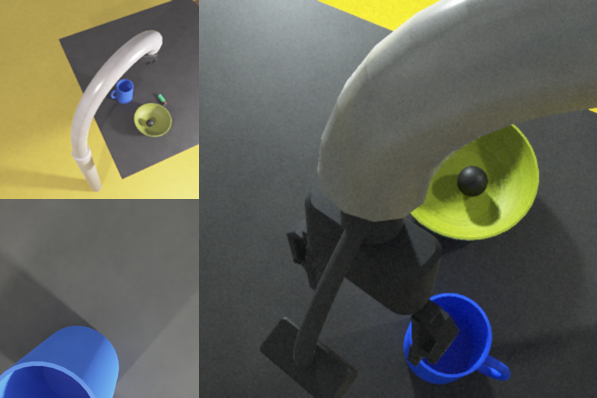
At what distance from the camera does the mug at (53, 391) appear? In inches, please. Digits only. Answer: 12.1
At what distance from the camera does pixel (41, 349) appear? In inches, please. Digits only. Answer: 8.8
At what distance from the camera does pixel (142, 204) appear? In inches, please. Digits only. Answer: 10.8
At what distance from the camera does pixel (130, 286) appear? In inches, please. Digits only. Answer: 11.3
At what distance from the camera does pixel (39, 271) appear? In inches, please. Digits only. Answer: 11.8
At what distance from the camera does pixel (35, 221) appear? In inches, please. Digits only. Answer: 11.6
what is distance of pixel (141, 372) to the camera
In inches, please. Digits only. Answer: 11.6
